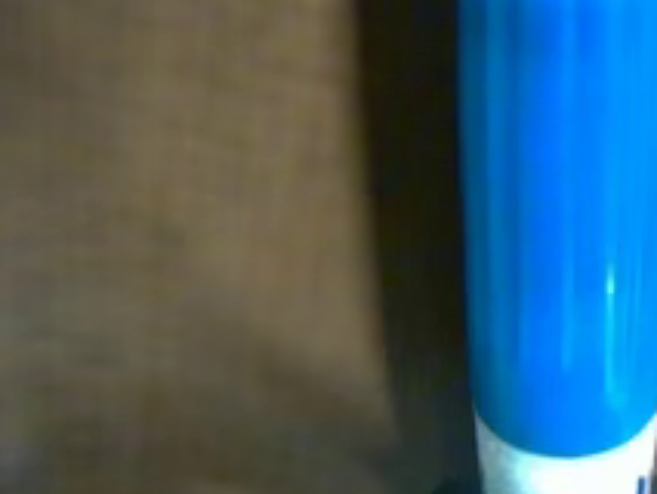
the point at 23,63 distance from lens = 0.078 m
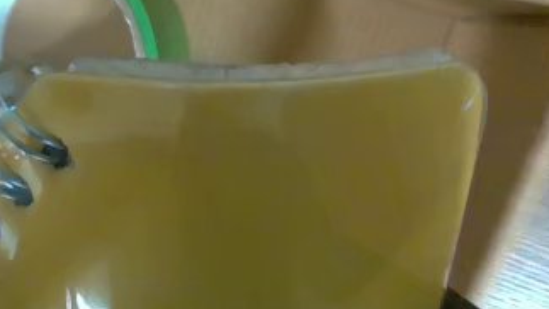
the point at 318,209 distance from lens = 0.074 m
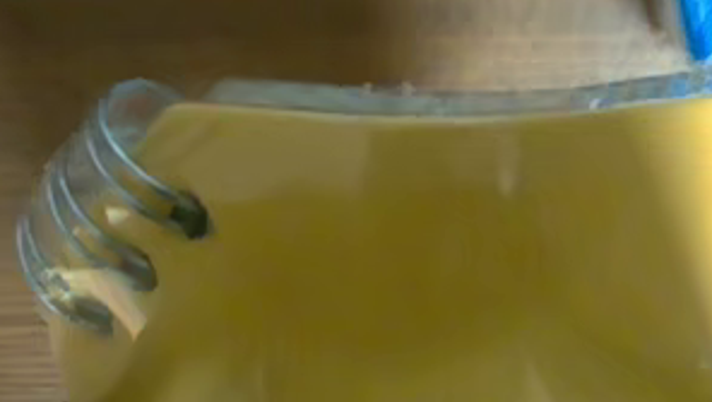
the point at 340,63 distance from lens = 0.136 m
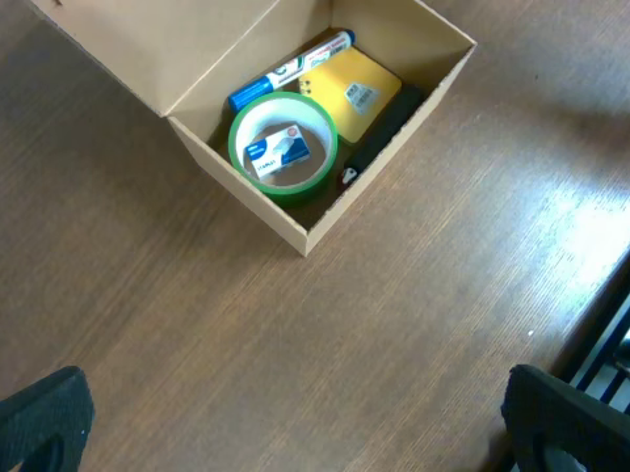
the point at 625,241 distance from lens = 0.393 m
